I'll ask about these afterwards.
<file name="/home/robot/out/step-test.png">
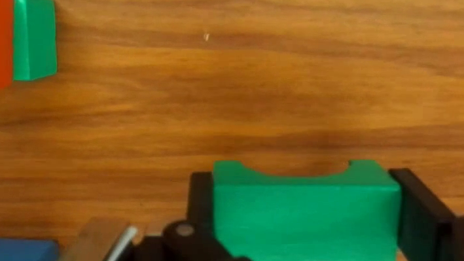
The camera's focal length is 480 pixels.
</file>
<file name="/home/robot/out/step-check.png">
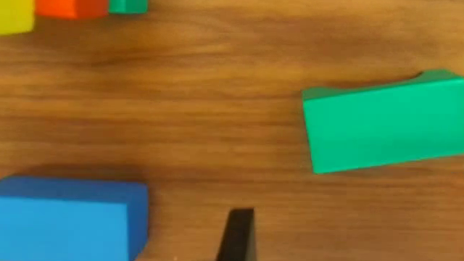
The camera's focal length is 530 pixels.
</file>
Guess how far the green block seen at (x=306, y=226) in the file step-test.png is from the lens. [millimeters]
approximately 155 mm
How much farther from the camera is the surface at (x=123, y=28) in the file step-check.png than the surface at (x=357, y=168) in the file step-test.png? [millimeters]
65 mm
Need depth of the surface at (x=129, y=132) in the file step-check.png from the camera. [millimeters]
approximately 247 mm
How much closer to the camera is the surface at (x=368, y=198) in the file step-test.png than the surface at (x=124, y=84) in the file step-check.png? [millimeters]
88 mm
